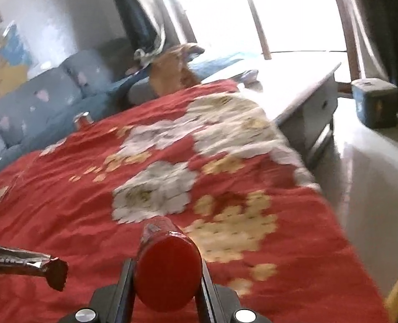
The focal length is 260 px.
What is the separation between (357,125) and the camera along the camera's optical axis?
54.79 inches

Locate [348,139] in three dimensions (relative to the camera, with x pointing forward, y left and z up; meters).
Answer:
(1.299, -0.858, 0.157)

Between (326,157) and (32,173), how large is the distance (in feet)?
4.158

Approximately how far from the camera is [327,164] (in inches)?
46.03

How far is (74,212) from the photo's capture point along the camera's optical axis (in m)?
0.310

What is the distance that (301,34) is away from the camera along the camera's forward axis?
1911 millimetres

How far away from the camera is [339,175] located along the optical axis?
107.9 centimetres

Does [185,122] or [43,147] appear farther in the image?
[43,147]

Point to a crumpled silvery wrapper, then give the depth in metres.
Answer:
(18, 262), 0.114 metres

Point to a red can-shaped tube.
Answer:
(168, 278)

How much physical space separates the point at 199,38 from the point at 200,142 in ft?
8.382

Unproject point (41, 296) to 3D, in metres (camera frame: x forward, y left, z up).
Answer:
(0.193, 0.155, -0.131)

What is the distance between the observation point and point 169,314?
0.510 ft

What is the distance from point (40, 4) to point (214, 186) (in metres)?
3.365

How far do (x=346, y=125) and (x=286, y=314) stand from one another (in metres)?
1.588

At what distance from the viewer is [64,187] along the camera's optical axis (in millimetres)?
377

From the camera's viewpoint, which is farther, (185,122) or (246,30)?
(246,30)

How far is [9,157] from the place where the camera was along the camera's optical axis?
1627 mm

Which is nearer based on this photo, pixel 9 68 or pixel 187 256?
pixel 187 256
